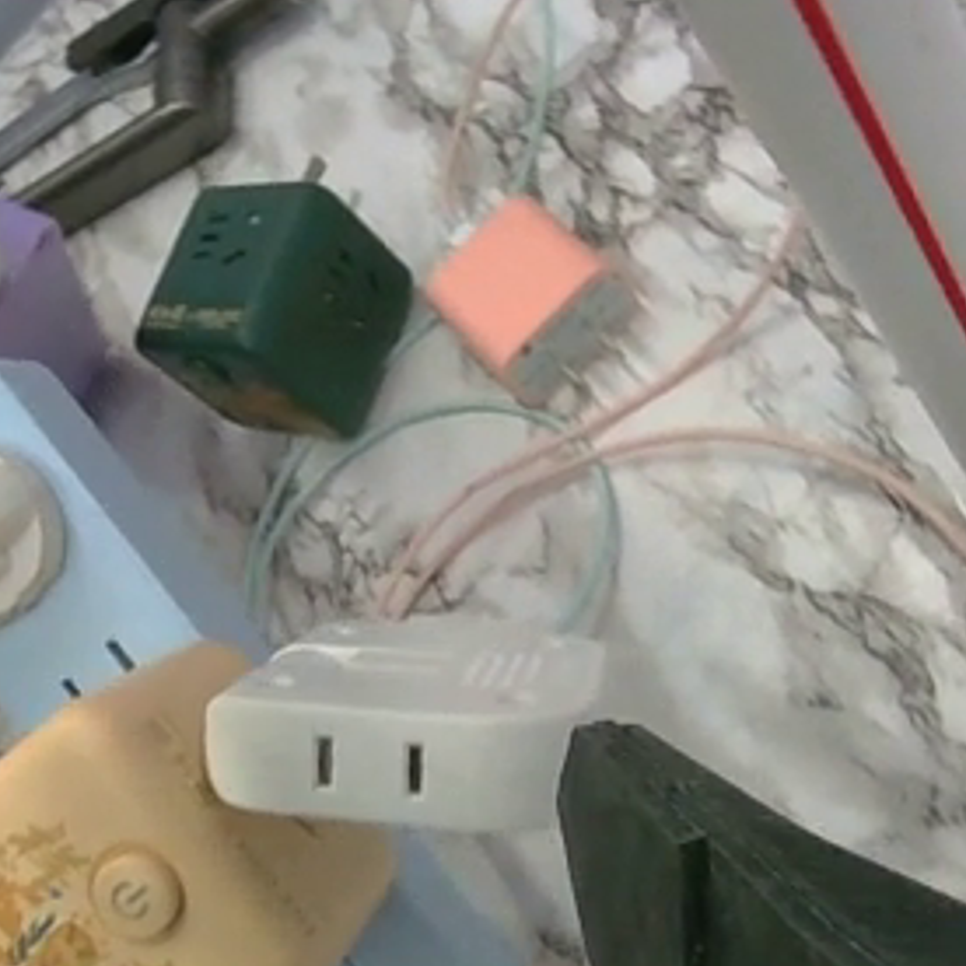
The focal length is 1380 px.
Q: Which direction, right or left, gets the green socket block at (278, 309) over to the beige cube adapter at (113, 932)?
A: left
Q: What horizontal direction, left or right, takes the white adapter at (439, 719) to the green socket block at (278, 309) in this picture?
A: left
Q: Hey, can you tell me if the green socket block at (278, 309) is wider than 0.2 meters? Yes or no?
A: no
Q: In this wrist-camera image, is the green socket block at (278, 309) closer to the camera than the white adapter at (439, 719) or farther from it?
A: farther
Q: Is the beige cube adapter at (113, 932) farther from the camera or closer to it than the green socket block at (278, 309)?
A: closer
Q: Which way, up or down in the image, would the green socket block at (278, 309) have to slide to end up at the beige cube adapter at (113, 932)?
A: down
